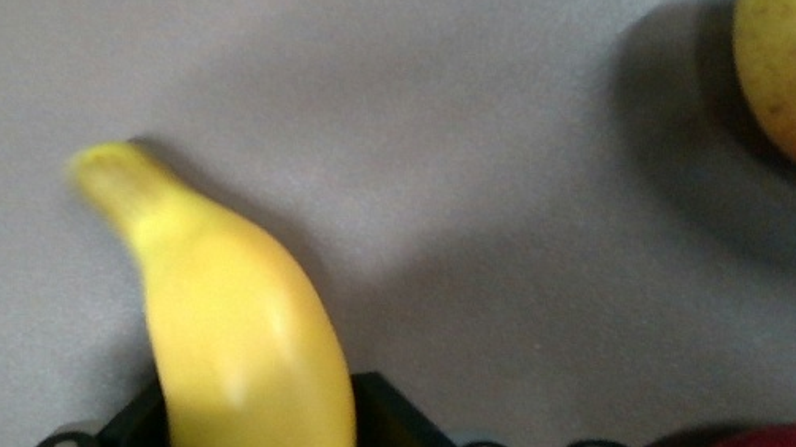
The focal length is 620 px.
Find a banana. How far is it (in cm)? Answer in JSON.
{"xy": [252, 373], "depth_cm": 11.8}
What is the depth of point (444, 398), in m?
0.143
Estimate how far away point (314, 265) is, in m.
0.147
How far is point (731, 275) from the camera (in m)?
0.136
